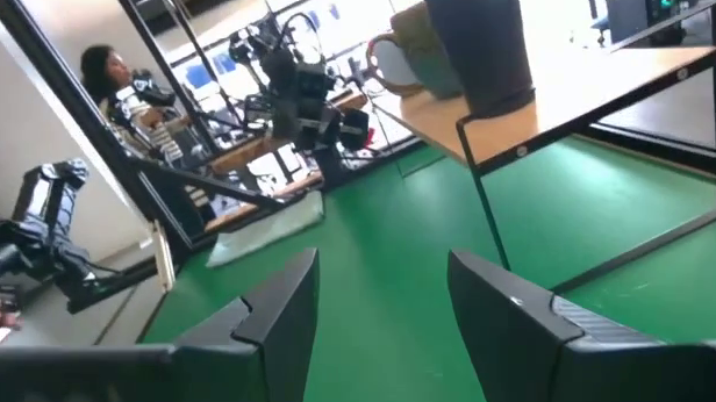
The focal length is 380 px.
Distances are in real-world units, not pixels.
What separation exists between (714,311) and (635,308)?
45mm

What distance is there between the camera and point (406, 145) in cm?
80.8

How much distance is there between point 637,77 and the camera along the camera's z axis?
286 mm

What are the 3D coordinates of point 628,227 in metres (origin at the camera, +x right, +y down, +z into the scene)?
(0.265, 0.026, 0.367)

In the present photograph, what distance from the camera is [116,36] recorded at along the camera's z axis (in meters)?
3.045

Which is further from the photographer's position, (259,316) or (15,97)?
(15,97)

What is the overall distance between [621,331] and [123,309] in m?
0.838

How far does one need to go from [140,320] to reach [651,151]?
79.6 cm

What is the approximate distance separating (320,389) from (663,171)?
0.435 metres

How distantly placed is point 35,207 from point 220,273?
391 millimetres

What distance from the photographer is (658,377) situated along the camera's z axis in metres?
0.045

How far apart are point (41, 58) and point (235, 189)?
14.83 inches

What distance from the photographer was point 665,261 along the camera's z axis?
0.317 meters

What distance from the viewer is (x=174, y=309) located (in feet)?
2.051

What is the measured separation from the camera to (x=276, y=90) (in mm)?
590

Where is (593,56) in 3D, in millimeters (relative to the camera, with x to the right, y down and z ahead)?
(229, -141, 365)

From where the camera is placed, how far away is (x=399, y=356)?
34.6 cm

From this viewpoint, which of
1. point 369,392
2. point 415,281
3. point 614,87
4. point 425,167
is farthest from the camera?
point 425,167

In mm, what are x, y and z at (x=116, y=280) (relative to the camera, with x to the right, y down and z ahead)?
(-525, 173, 816)

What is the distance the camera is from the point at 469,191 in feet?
1.855

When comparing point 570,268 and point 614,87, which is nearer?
point 614,87

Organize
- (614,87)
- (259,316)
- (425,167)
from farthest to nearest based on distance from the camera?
(425,167) → (614,87) → (259,316)

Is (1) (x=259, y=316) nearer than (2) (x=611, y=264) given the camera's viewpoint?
Yes
